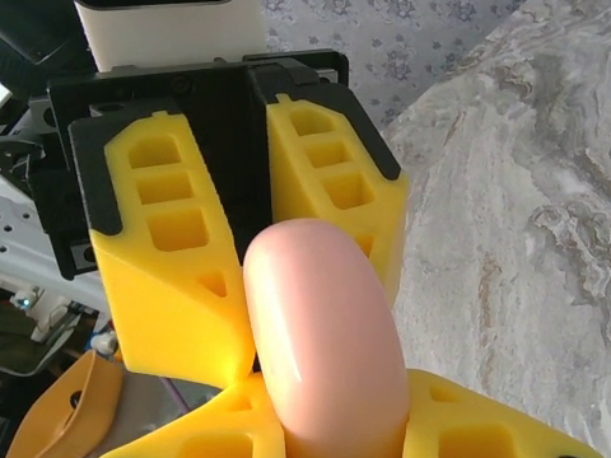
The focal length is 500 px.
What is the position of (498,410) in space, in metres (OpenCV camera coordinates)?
(0.029, 0.028, 0.075)

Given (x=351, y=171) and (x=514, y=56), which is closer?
(x=351, y=171)

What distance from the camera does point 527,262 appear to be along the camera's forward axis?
39.4 centimetres

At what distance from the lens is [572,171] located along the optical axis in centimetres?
40.9

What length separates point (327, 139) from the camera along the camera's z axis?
0.121 metres

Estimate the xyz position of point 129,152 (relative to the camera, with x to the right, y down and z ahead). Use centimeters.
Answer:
(-3.9, -1.7, 11.1)

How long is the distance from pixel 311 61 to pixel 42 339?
144.1 centimetres

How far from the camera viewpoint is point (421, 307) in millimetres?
456

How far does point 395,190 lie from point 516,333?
0.304 m

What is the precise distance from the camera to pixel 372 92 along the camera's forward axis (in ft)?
2.339

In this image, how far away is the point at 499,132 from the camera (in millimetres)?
504

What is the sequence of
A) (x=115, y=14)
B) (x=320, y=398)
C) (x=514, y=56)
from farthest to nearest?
(x=514, y=56) → (x=115, y=14) → (x=320, y=398)

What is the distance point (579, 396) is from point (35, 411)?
934mm

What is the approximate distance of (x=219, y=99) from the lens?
5.68 inches

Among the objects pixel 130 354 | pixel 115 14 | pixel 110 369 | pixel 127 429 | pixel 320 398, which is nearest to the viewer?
pixel 320 398

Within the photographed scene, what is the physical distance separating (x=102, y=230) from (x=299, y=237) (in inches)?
1.58

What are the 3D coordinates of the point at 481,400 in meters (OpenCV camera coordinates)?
(0.028, 0.028, 0.079)

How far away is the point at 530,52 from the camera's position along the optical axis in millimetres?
536

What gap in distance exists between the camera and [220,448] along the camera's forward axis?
7.2 centimetres

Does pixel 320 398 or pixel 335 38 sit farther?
pixel 335 38

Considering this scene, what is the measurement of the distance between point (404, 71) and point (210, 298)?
67.3cm

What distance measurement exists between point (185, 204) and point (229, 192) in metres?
0.057

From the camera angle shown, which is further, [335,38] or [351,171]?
[335,38]
